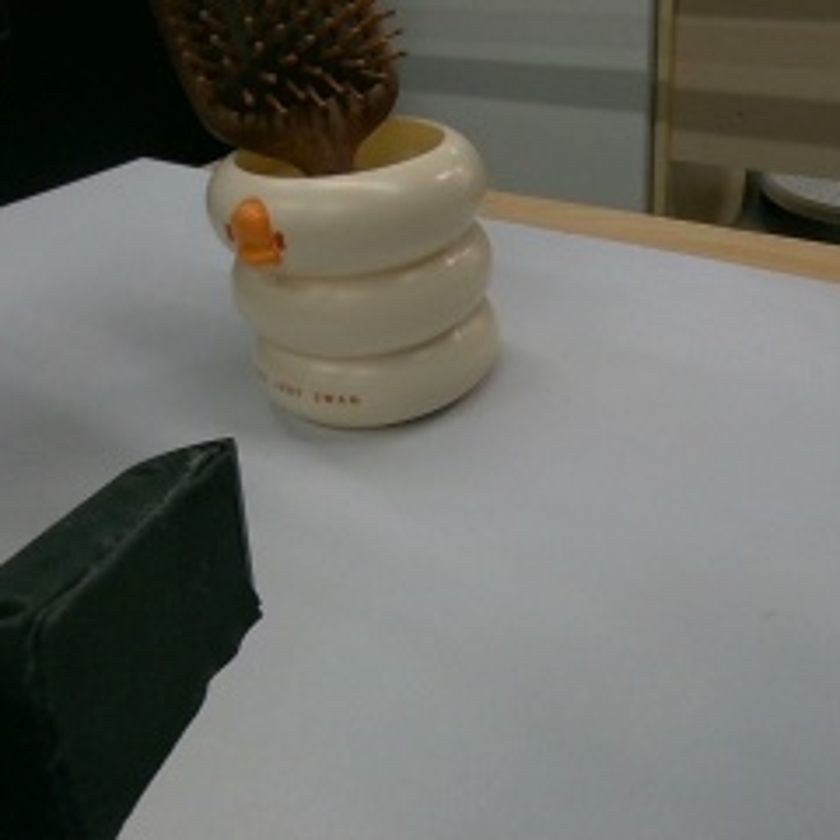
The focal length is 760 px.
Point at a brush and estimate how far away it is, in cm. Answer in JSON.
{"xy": [288, 68], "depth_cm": 27.1}
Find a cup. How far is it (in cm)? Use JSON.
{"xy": [362, 278], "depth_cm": 26.5}
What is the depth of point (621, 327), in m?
0.361
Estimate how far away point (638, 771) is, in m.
0.184
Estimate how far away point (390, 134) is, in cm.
30.6
